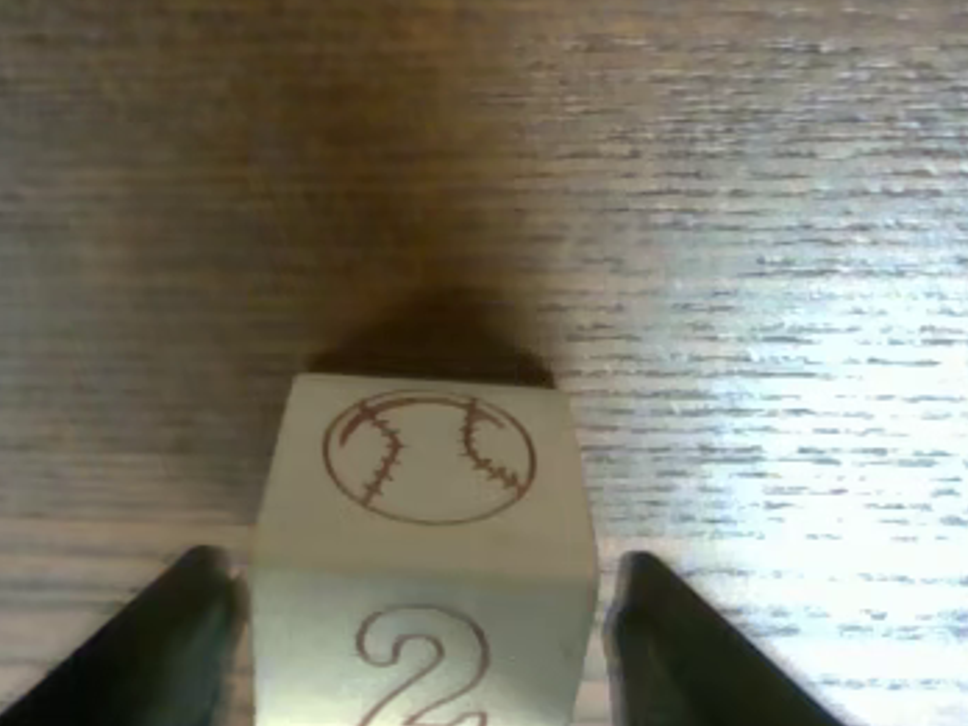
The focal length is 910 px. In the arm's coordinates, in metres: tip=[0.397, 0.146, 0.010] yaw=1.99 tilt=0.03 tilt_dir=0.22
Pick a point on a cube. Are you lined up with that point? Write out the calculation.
Cube: at (421, 543)
Spot straight below the gripper: (415, 595)
Gap right in the image ≈ 0.001 m
Gap up in the image ≈ 0.016 m
Image right, in the arm's axes = (cos(yaw), sin(yaw)) = (cos(1.99), sin(1.99)) = (-0.407, 0.913)
Image up, in the arm's axes = (-sin(yaw), cos(yaw)) = (-0.913, -0.407)
Move = gap right * image right + gap up * image up = 0.001 * (-0.407, 0.913) + 0.016 * (-0.913, -0.407) = (-0.015, -0.006) m
Goal = tip + move = (0.397, 0.146) + (-0.015, -0.006) = (0.382, 0.140) m
Distance to move = sqrt((-0.015)^2 + (-0.006)^2) = 0.016 m
Lined up (within 0.02 m)? 0.016 < 0.02, so yes
